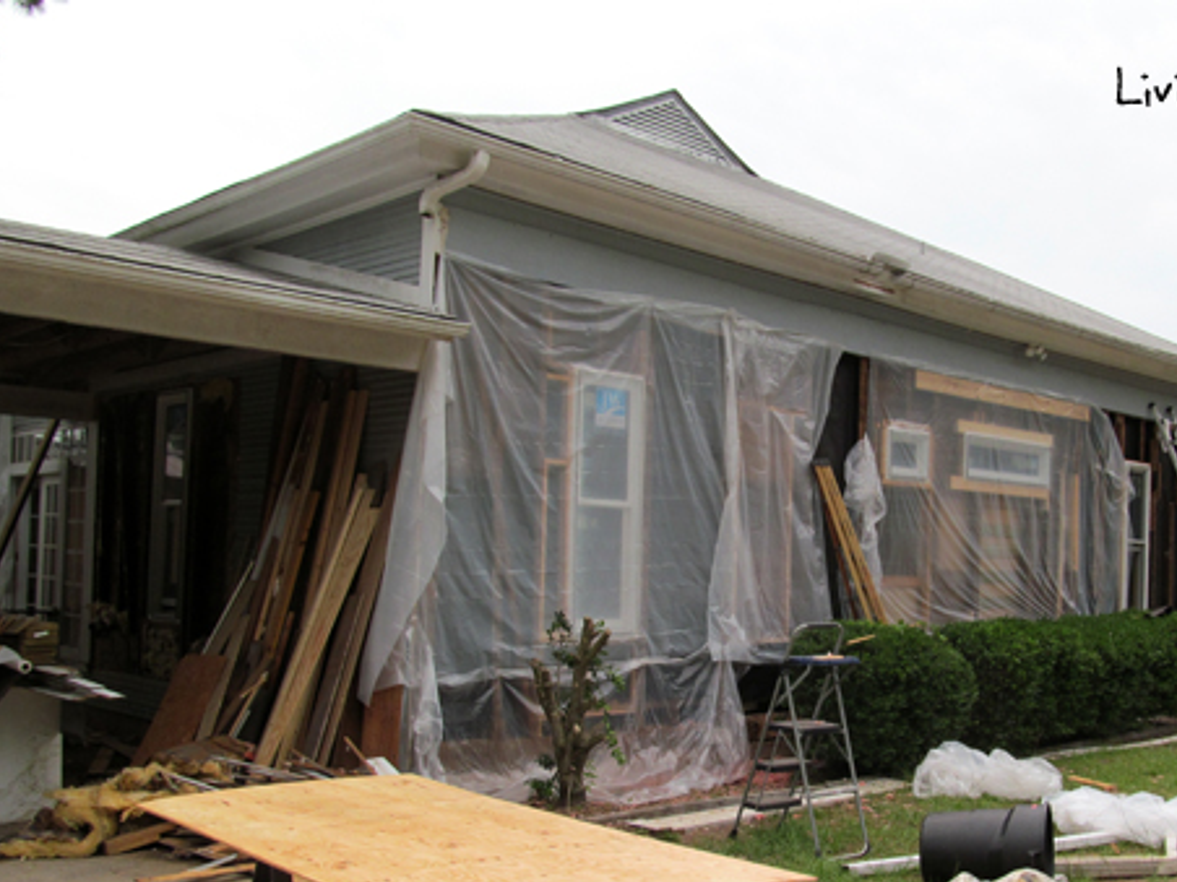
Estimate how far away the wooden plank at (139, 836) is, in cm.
615.2
